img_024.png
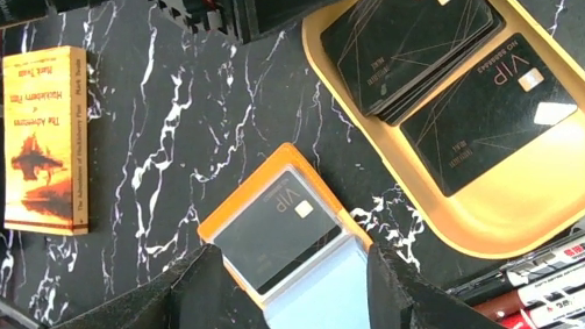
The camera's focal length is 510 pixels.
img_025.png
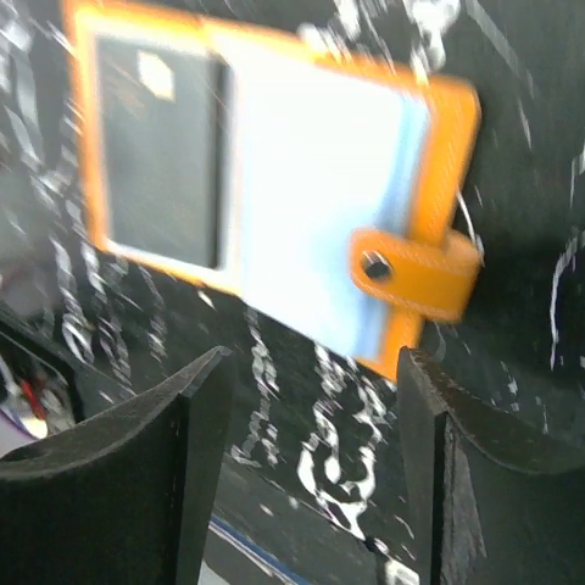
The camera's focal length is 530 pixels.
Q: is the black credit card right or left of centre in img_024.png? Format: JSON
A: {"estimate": "right"}
